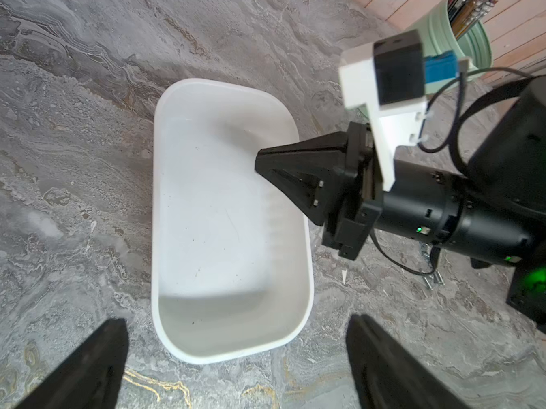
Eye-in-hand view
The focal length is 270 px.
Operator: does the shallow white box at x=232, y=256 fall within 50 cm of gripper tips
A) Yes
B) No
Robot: A)
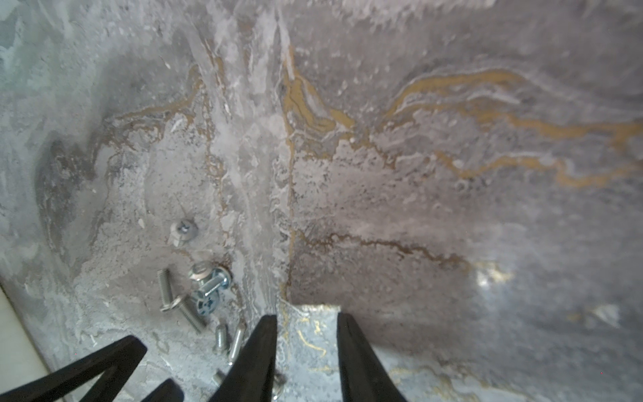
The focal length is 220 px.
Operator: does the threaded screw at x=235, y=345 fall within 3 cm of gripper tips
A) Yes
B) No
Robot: B)
